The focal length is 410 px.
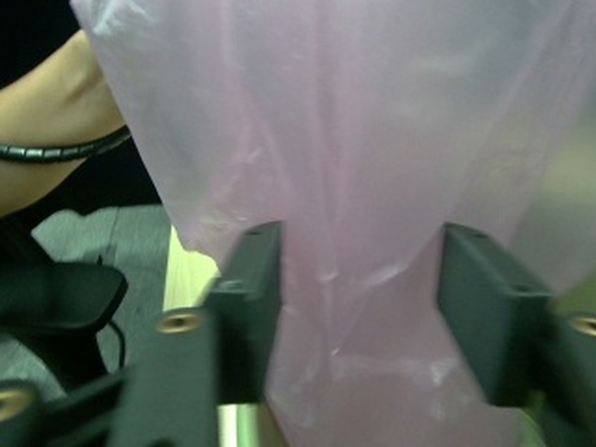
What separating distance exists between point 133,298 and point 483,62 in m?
1.45

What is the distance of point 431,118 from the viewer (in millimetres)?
103

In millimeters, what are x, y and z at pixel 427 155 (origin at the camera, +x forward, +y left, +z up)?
(108, -35, 18)

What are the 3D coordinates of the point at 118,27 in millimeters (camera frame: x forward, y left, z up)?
(128, 55, 61)

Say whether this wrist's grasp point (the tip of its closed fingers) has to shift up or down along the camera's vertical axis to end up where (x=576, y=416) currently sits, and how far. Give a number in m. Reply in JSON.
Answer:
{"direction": "down", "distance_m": 0.020}

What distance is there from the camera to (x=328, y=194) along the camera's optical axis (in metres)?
0.11

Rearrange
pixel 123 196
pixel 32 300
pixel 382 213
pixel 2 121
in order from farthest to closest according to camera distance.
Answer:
1. pixel 123 196
2. pixel 32 300
3. pixel 2 121
4. pixel 382 213

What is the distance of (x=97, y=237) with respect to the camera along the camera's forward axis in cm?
165.1

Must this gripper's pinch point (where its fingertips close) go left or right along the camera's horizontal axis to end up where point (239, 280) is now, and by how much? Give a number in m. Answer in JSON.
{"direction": "left", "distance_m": 0.026}

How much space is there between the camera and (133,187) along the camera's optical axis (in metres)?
1.37

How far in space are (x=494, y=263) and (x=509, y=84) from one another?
5.0cm

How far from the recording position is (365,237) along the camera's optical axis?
11.8 cm

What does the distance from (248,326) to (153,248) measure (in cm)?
157.8

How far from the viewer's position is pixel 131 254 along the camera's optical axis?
5.097 ft

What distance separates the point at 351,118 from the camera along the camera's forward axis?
103 millimetres

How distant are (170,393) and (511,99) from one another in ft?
0.34

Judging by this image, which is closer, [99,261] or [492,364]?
[492,364]

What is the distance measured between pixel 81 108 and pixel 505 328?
334 millimetres

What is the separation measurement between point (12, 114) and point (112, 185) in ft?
3.67

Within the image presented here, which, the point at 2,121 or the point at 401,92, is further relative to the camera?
the point at 2,121

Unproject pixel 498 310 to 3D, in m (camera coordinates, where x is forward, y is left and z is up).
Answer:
(0.070, -0.036, -0.016)

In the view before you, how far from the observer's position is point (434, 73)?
0.318 feet

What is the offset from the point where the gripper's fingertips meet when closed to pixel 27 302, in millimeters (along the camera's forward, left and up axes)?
(359, 319, -83)

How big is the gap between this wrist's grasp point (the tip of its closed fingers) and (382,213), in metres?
0.01

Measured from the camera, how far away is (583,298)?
0.22m

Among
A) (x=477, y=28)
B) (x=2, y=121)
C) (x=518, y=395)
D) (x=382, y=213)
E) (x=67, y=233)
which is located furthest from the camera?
(x=67, y=233)

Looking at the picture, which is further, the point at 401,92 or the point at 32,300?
the point at 32,300
